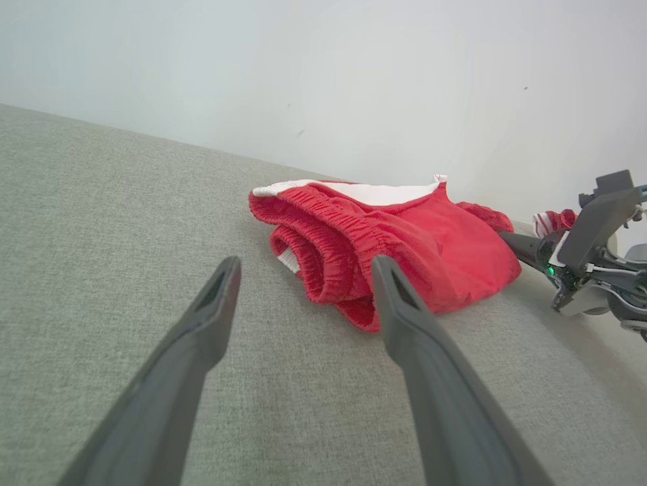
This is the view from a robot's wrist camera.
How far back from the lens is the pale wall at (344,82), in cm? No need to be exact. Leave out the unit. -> 48
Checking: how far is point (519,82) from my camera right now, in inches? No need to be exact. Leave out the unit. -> 22
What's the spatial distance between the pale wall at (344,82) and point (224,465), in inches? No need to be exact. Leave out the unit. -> 19
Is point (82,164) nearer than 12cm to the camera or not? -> Nope.
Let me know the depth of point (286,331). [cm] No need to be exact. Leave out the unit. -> 18
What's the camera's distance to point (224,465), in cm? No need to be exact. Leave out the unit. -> 12
